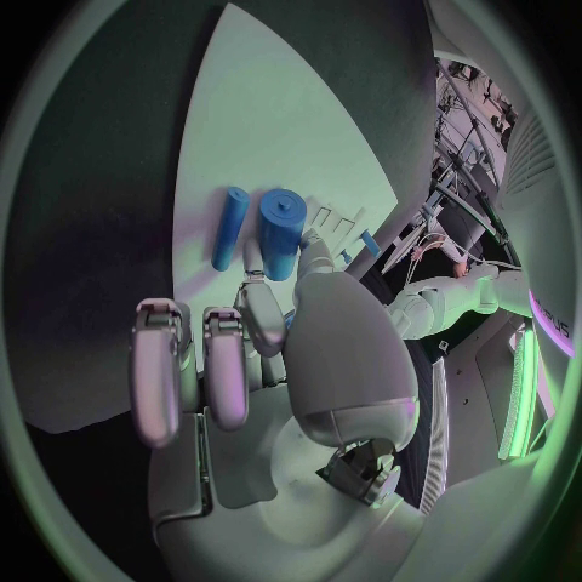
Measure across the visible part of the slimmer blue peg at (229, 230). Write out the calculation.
Actual span ≈ 5.0 cm
Opposite edges: (219, 271), (240, 190)
Span in the image = √((240 - 219)² + (271 - 190)²) = 84 px
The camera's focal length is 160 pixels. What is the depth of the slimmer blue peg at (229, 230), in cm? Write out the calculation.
Depth = focal length · actual span / span in the image = 160 · 5.0 / 84 = 9.5 cm
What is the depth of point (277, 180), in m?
0.107
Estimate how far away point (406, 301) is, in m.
0.343
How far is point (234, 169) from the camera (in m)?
0.084
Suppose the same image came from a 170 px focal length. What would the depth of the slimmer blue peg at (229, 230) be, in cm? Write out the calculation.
Depth = focal length · actual span / span in the image = 170 · 5.0 / 84 = 10.1 cm
